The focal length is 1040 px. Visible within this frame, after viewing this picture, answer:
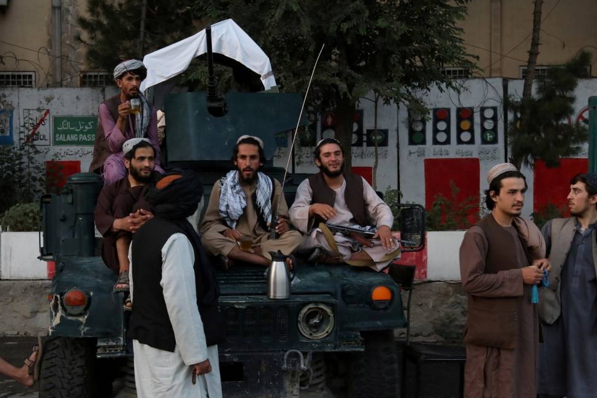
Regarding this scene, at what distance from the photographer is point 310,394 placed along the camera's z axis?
6.27 metres

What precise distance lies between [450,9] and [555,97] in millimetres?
2271

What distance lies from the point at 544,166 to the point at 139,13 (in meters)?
6.40

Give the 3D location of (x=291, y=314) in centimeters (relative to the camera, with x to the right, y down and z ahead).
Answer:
(-4, 66, 591)

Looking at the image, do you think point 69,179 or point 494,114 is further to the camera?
point 494,114

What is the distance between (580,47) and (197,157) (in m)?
11.4

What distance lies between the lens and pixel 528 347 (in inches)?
224

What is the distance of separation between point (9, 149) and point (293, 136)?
8.66m

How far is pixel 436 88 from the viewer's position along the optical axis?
52.1 ft

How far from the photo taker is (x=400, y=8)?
41.3 feet

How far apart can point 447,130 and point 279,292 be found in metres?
10.3

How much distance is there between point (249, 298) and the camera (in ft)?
19.5

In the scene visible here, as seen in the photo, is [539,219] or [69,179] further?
[539,219]

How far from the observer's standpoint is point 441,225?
11728 mm

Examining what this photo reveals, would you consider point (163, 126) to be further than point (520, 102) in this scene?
No

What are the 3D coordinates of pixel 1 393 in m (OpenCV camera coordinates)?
(-2.39, 1.57, 8.19)

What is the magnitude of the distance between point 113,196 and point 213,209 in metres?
0.65

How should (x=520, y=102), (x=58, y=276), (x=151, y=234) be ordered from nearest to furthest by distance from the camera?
(x=151, y=234), (x=58, y=276), (x=520, y=102)

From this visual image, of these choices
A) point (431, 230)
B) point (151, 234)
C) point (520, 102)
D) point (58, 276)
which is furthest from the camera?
point (520, 102)

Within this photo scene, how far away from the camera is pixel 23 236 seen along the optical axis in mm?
10309

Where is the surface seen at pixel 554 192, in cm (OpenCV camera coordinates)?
(381, -9, 1572)

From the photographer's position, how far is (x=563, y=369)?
636 centimetres

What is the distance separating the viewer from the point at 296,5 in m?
11.6
